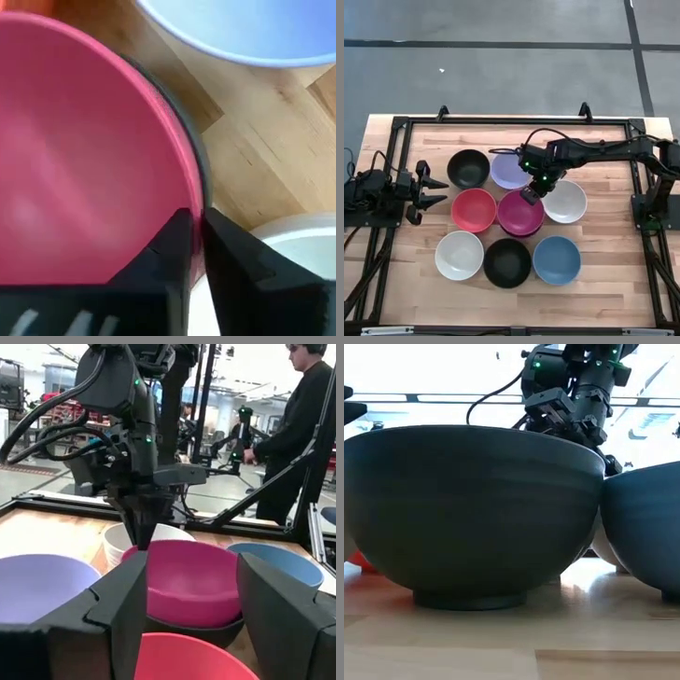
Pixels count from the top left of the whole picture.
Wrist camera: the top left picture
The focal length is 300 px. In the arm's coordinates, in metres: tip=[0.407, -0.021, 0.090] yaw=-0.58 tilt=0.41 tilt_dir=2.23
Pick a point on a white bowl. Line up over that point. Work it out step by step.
White bowl: pixel (333, 252)
Going straight down, the gripper lands at: (243, 167)
Error right in the image ≈ 0.054 m
Error up in the image ≈ -0.039 m
Image right, in the arm's axes = (cos(yaw), sin(yaw)) = (cos(-0.58), sin(-0.58)) = (0.836, -0.548)
Image up, in the arm's axes = (-sin(yaw), cos(yaw)) = (0.548, 0.836)
Move = error right * image right + error up * image up = 0.054 * (0.836, -0.548) + (-0.039) * (0.548, 0.836) = (0.024, -0.062) m
Goal = tip + move = (0.407, -0.021) + (0.024, -0.062) = (0.431, -0.083) m
Distance to move = sqrt(0.024^2 + (-0.062)^2) = 0.066 m
Lined up before moving (within 0.02 m)? 0.066 >= 0.02, so no
